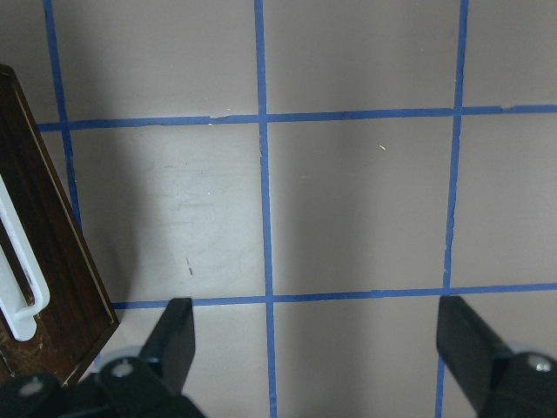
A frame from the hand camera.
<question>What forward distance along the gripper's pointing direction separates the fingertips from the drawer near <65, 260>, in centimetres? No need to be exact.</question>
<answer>About 28 cm</answer>
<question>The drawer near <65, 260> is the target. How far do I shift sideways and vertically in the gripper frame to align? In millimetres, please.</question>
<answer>266 mm to the left, 83 mm down</answer>
